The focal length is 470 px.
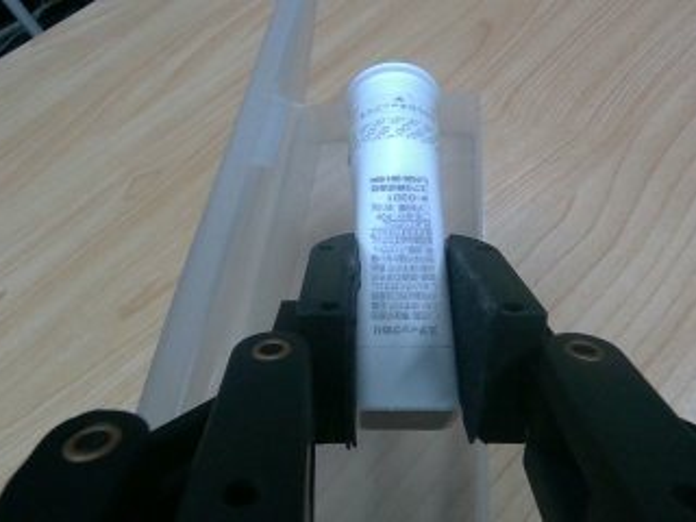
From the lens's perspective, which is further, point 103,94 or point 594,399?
point 103,94

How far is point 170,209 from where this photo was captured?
210 millimetres

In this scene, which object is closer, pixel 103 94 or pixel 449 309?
pixel 449 309

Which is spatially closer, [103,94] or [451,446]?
[451,446]

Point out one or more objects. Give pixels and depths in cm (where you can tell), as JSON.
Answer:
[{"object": "clear plastic case", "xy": [255, 183]}, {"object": "white tube", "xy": [396, 207], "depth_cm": 10.4}]

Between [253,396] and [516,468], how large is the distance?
97 mm

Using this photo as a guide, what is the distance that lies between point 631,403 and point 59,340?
19.6cm

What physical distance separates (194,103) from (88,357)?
137 mm

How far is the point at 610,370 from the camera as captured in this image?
6.7cm

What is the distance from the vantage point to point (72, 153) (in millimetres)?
246

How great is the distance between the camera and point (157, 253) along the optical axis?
0.198 meters

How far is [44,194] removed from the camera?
234mm

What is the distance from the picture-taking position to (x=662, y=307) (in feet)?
0.469

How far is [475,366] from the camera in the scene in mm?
81

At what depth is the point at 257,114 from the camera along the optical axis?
9.8 centimetres

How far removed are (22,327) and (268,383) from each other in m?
0.176

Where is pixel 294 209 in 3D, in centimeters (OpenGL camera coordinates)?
(-2.1, 2.0, -18.7)

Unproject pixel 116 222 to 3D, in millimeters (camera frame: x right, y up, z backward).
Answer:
(-104, 17, -213)
